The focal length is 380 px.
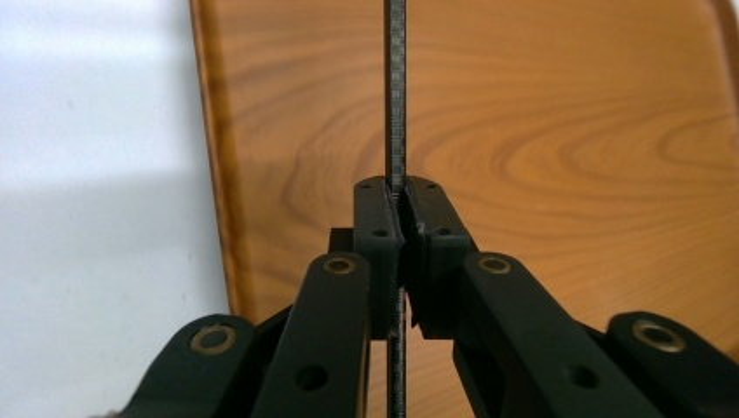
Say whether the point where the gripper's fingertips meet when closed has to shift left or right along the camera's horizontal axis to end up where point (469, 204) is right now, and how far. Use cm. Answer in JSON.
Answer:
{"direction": "right", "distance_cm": 3.6}

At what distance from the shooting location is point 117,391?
118mm

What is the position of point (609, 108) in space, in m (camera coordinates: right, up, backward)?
(0.142, 0.060, -0.222)

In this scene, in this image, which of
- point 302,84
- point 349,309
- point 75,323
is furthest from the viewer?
point 302,84

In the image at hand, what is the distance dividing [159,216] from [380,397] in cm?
10.5

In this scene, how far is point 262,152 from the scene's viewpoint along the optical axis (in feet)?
0.456

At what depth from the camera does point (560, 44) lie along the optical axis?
209 millimetres

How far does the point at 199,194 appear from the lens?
132 mm

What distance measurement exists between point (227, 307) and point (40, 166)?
7.1 centimetres

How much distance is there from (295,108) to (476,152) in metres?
0.086

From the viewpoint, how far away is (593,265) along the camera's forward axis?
20.4cm

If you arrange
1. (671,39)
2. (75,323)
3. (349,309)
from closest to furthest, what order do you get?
(349,309), (75,323), (671,39)

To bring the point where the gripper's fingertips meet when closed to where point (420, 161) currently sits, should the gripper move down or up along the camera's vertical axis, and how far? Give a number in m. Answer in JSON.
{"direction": "up", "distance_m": 0.023}

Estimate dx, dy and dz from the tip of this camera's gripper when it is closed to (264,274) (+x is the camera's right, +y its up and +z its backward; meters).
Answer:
(-0.048, -0.021, -0.024)

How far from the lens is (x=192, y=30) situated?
4.96 inches

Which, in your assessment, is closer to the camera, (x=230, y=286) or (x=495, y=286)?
(x=495, y=286)

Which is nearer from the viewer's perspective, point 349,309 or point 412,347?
point 349,309

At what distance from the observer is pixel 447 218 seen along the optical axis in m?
0.084

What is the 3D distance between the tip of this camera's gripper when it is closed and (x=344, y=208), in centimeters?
4.3

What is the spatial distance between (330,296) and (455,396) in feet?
0.411

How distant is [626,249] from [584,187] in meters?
0.048

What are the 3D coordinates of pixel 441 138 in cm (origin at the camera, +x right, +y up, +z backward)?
(3.3, 3.2, -17.1)

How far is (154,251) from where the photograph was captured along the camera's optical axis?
0.125 meters

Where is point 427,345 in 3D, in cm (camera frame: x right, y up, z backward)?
(2.4, -5.7, -15.8)

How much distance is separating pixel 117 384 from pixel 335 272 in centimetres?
9.7

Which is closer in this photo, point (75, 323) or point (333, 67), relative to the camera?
point (75, 323)

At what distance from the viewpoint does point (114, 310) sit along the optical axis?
11.9 centimetres
